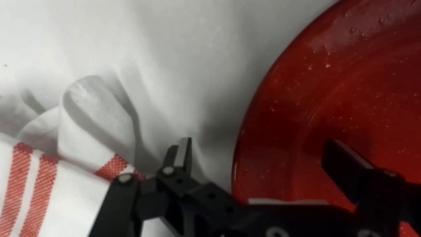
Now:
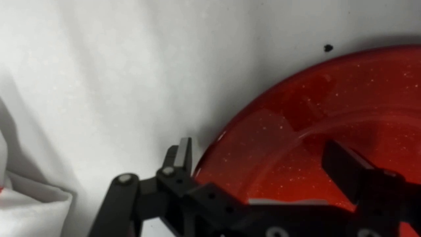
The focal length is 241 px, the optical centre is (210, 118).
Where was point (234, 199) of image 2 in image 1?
on the gripper
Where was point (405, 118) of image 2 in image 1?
out of view
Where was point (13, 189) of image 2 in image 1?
hidden
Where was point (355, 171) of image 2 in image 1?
on the gripper
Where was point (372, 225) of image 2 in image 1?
on the gripper
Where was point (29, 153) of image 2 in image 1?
[154, 147]
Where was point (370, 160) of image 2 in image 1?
moved
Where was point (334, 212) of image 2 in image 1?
on the gripper
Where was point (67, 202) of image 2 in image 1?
hidden
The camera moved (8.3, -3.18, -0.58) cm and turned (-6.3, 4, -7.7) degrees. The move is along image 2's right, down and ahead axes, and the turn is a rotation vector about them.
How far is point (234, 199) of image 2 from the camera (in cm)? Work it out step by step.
In image 1: it moves with the camera, so can't triangulate
Depth ≈ 9.1 cm
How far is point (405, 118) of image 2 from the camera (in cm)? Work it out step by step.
In image 1: out of view, so can't triangulate
Depth ≈ 14.8 cm
